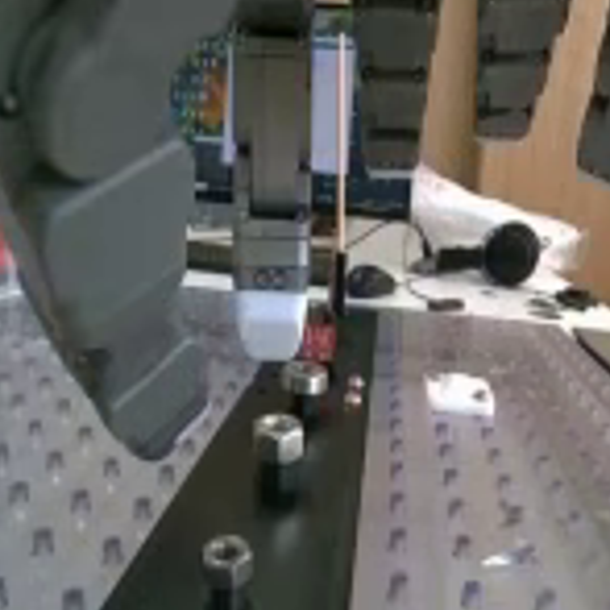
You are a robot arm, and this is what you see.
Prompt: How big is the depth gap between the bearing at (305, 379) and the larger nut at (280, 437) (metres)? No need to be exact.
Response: Depth difference is 0.07 meters.

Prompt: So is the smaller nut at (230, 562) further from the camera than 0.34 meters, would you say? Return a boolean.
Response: False

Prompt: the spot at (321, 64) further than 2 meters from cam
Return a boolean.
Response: False

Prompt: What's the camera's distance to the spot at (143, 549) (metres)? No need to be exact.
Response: I'd say 0.19 meters.

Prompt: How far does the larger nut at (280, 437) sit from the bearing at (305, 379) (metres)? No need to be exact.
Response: 0.07 meters or so.

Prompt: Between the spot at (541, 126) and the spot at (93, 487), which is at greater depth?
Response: The spot at (541, 126).

